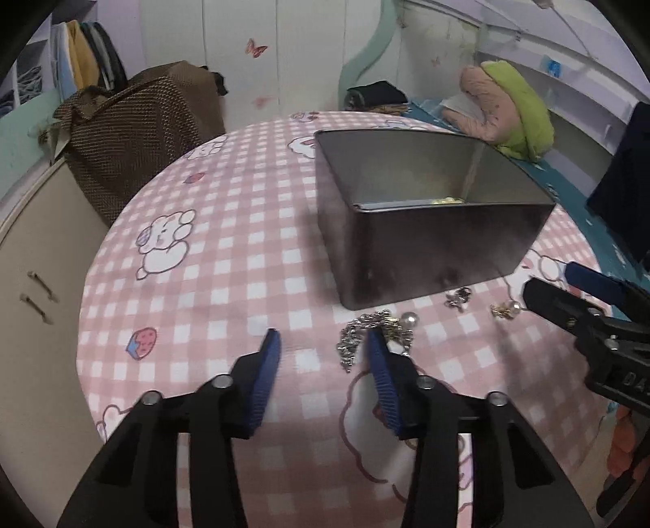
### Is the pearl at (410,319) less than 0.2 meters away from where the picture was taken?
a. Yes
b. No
a

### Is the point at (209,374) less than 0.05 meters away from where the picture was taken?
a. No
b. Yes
a

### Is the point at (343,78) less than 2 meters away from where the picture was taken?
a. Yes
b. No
a

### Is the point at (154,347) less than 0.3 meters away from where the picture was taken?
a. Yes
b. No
a

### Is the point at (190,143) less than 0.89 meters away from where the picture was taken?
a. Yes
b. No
a

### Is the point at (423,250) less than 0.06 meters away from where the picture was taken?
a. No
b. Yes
a

